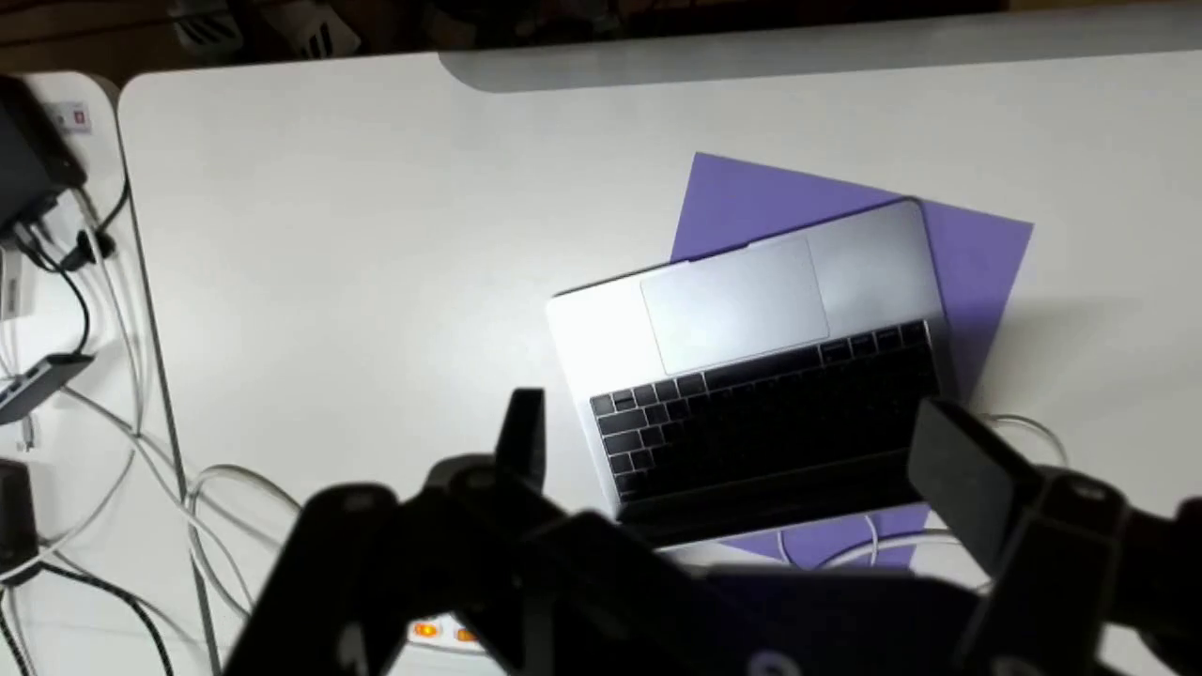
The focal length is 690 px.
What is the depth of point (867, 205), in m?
0.531
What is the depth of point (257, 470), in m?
0.689
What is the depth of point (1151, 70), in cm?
48.1
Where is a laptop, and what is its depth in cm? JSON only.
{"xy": [753, 355], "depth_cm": 56.4}
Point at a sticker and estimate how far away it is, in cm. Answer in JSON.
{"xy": [69, 114], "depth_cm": 63.8}
